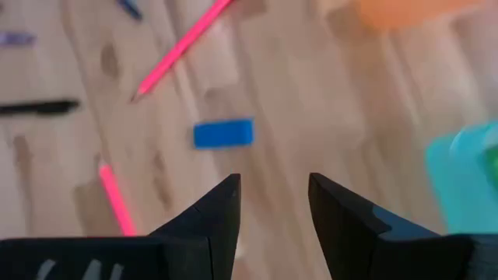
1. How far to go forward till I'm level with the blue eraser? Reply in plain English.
The forward offset of the blue eraser from the gripper's fingertips along the tool axis is 108 mm.
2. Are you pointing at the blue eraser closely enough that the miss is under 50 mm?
Yes
